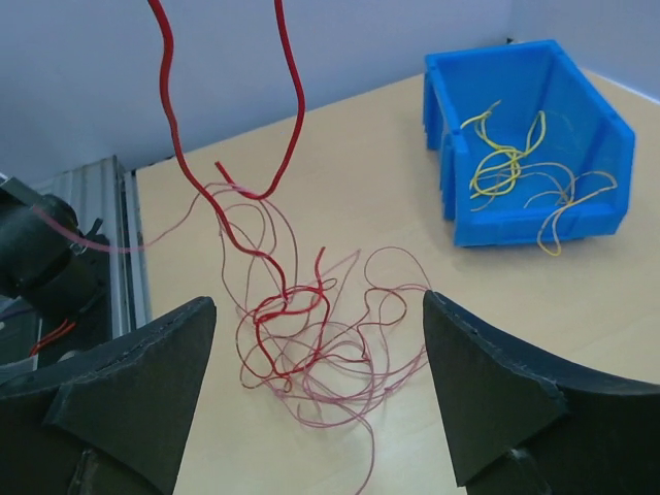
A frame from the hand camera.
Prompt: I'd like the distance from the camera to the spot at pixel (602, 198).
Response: 14.6 inches

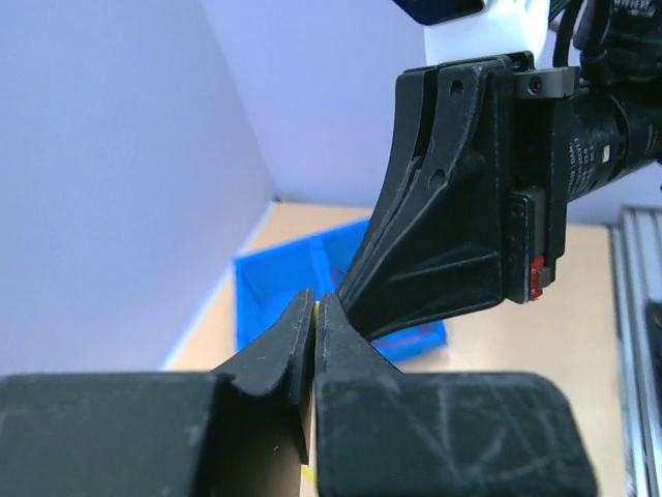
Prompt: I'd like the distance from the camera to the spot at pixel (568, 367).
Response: 22.8 inches

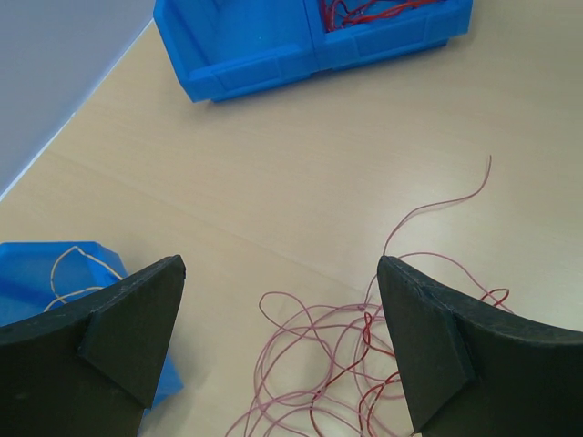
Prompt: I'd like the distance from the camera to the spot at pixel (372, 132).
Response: 14.2 inches

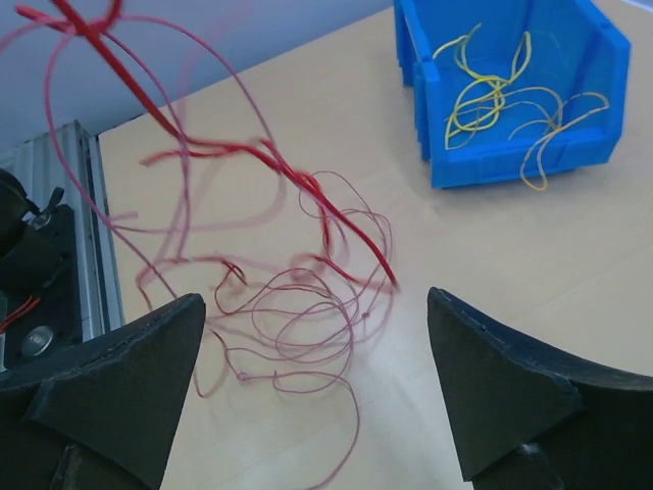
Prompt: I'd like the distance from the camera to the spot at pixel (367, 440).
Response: 11.0 inches

